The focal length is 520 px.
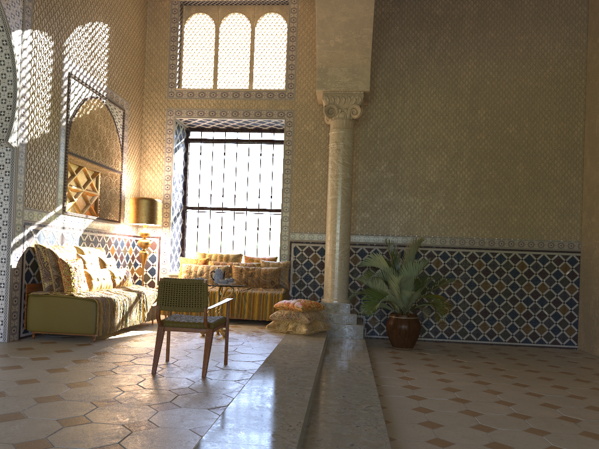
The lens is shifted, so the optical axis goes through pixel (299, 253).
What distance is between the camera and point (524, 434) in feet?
19.0

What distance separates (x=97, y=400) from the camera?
17.1 ft

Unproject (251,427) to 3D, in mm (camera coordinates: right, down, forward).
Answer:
(-426, 1539, 4573)

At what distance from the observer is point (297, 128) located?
42.3 feet

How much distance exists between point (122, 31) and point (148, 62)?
1.36m

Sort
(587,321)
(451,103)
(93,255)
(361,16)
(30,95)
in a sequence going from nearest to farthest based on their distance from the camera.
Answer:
(30,95) < (93,255) < (361,16) < (587,321) < (451,103)

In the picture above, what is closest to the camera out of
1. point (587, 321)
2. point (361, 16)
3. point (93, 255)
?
point (93, 255)

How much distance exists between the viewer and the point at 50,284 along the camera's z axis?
8806 mm

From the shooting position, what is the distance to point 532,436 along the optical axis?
5.75 meters

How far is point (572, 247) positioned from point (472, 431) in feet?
26.6

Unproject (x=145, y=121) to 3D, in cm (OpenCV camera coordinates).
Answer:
(-394, -336, 1323)

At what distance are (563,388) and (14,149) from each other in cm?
945

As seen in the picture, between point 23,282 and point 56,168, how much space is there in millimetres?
2207

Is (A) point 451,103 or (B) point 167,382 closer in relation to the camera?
(B) point 167,382

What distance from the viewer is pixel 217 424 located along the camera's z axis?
4.63 metres

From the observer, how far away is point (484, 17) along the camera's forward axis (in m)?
12.5

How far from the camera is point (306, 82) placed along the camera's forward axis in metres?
12.9

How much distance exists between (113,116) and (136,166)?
1.59 metres

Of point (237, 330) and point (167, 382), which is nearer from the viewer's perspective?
point (167, 382)

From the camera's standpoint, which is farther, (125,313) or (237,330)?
(237,330)

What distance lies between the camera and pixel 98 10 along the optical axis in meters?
10.8

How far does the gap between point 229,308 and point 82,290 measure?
10.6 ft

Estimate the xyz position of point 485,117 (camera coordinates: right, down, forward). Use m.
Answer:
(4.48, -3.28, 12.47)
